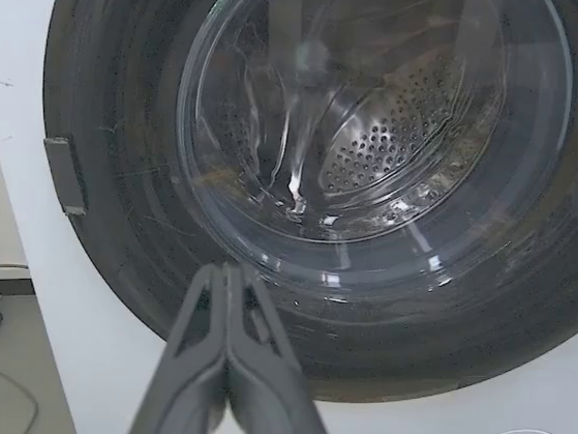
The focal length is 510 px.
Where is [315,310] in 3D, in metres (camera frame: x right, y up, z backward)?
(0.024, -0.089, -0.476)

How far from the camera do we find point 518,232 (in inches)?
17.57

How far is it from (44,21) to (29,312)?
0.831 metres

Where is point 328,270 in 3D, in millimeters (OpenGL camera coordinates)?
(37, -53, -497)

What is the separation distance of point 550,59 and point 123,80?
1.064 ft

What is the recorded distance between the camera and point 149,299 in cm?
43.2

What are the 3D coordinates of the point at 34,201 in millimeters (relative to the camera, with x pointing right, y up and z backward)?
(-220, 14, -415)

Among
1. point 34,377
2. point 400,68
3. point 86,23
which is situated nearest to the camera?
point 86,23

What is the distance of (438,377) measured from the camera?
476 millimetres

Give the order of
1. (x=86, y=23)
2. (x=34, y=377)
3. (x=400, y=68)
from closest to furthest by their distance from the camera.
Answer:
(x=86, y=23)
(x=400, y=68)
(x=34, y=377)

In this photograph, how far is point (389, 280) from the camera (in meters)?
0.491

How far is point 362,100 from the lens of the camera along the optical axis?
45.0 centimetres

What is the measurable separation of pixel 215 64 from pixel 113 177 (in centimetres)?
12.2

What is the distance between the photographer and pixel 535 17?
0.395m

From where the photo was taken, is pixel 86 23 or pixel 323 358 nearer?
pixel 86 23

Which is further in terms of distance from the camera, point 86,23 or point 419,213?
point 419,213

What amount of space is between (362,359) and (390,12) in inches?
11.79

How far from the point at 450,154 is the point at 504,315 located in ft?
0.490

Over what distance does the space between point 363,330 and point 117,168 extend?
26.3 cm

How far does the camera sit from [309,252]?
1.625 feet

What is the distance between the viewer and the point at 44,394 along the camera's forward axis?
79.8 centimetres

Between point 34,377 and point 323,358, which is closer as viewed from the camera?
point 323,358

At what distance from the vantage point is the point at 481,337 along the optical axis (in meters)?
0.462
